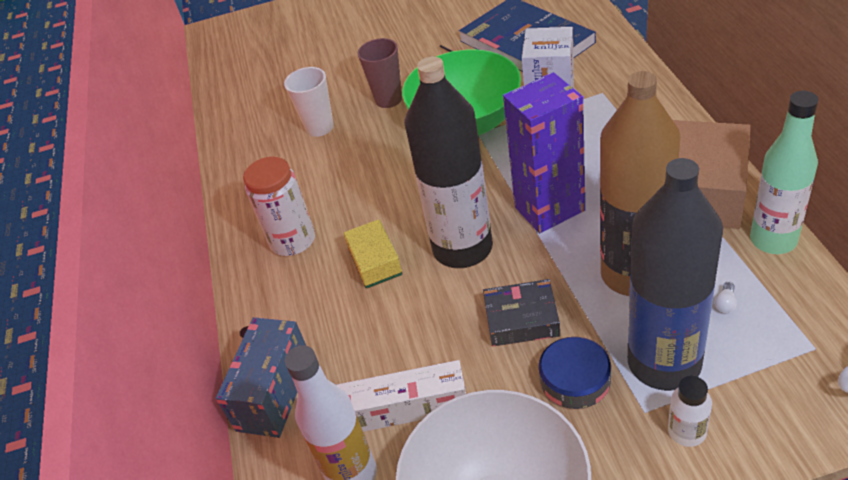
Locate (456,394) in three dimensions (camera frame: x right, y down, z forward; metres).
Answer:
(0.038, 0.181, 0.968)

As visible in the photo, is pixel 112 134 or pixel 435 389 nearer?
pixel 112 134

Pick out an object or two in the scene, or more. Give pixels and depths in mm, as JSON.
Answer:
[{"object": "bulb", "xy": [726, 298], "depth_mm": 1018}, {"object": "box", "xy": [521, 312], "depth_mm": 1048}]

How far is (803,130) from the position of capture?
37.62 inches

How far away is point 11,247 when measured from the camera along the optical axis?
2.464m

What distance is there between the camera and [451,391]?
3.159 feet

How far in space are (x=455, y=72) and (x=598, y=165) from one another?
312mm

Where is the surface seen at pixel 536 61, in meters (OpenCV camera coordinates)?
(0.156, -0.247, 1.145)

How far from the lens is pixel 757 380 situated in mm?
965

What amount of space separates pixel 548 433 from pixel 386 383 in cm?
20.1

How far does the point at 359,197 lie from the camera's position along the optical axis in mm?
1288

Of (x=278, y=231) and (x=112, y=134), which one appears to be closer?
(x=112, y=134)

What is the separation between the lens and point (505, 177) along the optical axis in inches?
49.85

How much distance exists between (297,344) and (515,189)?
0.381 metres

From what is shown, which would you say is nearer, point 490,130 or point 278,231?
point 278,231

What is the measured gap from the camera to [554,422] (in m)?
0.894

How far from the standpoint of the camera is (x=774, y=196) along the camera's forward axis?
40.21 inches

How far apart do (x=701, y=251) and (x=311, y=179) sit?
2.316 ft
